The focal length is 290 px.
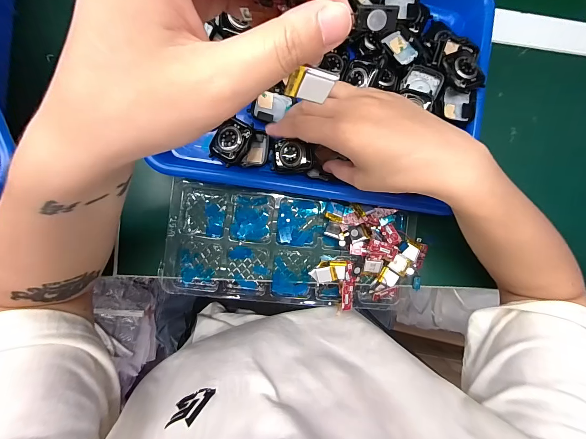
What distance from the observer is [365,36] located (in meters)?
0.30

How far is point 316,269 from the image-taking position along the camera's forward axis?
0.31 metres

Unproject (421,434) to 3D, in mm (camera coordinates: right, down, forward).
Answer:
(97, 163, 219)

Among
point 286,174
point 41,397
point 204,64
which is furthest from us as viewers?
point 286,174

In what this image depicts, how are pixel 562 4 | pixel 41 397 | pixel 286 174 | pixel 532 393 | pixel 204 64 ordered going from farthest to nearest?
pixel 562 4, pixel 286 174, pixel 532 393, pixel 41 397, pixel 204 64

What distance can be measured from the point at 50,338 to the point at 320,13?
261mm

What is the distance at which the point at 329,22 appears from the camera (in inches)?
4.10

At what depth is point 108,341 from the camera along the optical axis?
31.21 inches

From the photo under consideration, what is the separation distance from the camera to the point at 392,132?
0.677 feet

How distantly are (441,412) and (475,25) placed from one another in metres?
0.38

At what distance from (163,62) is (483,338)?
1.147 feet

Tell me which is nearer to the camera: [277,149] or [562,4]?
[277,149]

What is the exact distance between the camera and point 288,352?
30.8 centimetres

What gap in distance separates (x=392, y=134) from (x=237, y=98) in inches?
5.45

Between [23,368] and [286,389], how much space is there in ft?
0.62

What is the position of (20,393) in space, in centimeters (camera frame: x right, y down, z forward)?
(-16.6, 10.6, 18.2)

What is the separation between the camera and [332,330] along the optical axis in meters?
0.35

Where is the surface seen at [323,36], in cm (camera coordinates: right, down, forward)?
(1.1, -6.7, 10.6)

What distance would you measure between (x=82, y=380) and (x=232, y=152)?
21.1cm

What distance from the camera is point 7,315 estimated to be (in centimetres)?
20.7

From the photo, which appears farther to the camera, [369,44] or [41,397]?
[369,44]

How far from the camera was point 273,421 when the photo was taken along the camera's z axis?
0.22 m

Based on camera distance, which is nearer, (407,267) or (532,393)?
(532,393)
